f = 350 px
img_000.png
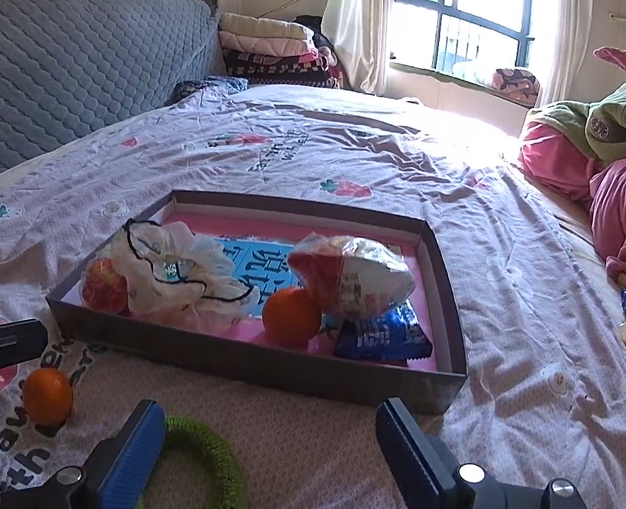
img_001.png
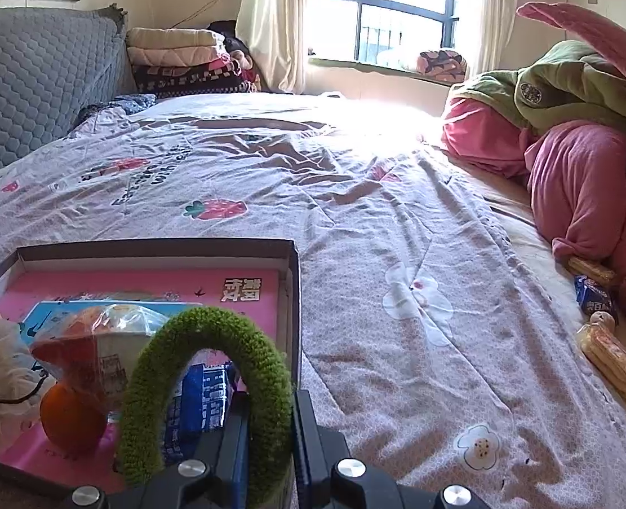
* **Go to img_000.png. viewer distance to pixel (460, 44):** 280 cm
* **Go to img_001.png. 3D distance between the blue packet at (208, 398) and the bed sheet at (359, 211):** 33 cm
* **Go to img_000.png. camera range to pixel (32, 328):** 12 cm
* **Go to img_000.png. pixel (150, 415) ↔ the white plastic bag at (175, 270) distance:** 15 cm
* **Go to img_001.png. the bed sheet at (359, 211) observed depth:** 43 cm
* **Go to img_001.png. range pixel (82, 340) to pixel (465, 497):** 15 cm
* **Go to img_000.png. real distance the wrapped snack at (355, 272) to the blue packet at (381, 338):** 5 cm
